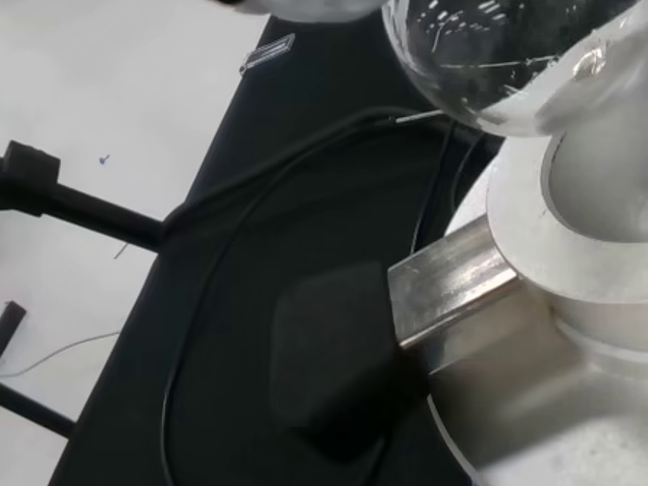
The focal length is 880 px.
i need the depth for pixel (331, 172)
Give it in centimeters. Looks like 47.0 cm.
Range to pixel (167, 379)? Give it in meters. It's roughly 0.444 m from the lens.
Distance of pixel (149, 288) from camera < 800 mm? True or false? True
